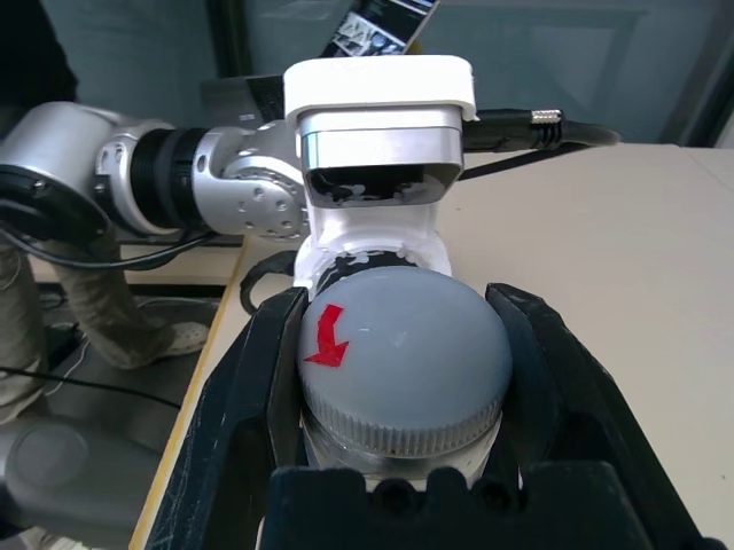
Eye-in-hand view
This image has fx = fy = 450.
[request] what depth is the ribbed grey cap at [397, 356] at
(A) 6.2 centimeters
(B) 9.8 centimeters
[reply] B
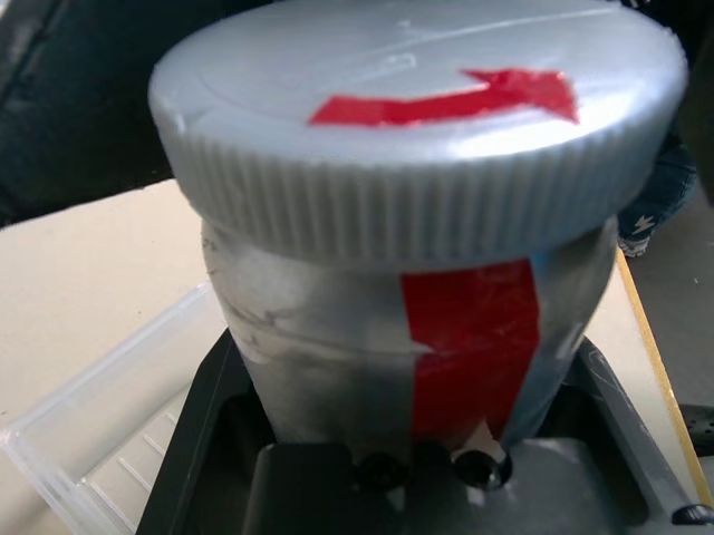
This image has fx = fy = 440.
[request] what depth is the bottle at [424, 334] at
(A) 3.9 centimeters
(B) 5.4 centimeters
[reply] B
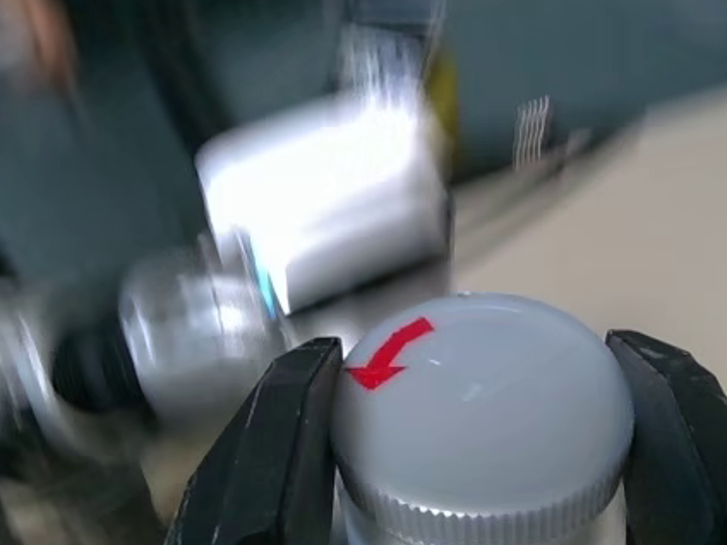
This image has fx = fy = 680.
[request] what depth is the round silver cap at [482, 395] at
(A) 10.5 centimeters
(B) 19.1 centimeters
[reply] A
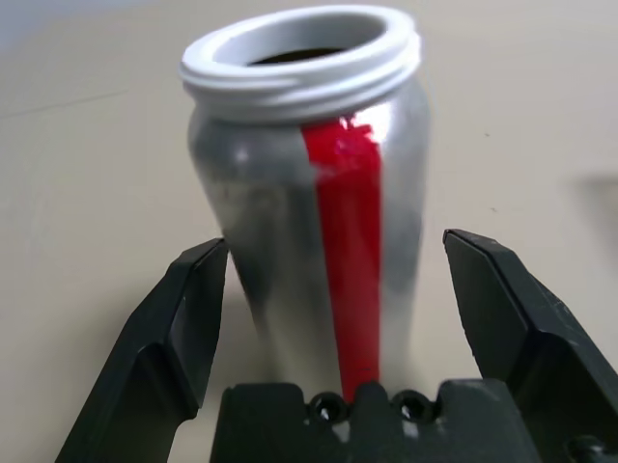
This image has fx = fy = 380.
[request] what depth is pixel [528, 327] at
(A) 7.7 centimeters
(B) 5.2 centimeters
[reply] A
